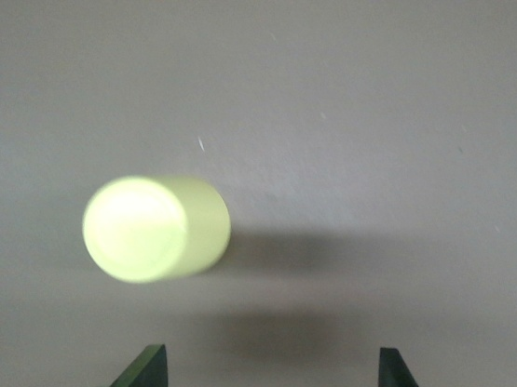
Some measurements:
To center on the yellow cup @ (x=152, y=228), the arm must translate left.
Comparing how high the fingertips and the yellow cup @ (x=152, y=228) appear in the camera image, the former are lower.
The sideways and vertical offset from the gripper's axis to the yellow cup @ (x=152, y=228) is 6.7 centimeters left and 5.5 centimeters up.
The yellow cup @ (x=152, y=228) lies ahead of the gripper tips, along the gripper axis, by 3.2 centimeters.
